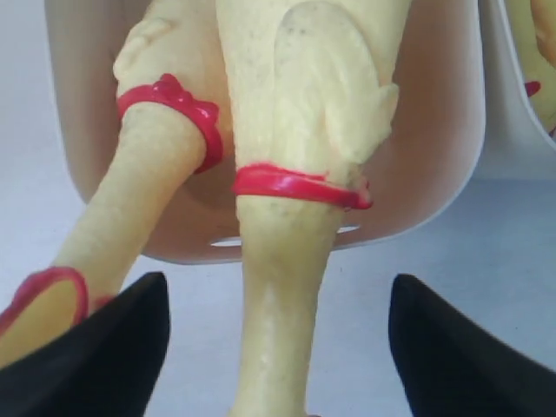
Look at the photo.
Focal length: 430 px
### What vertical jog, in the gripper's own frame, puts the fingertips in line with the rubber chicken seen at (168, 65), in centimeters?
Up by 5.7 centimeters.

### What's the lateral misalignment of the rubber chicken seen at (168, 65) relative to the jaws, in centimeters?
Left by 4.9 centimeters.

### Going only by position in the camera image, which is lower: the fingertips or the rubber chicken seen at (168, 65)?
The fingertips.

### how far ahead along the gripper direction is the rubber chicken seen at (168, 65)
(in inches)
About 3.7 inches.

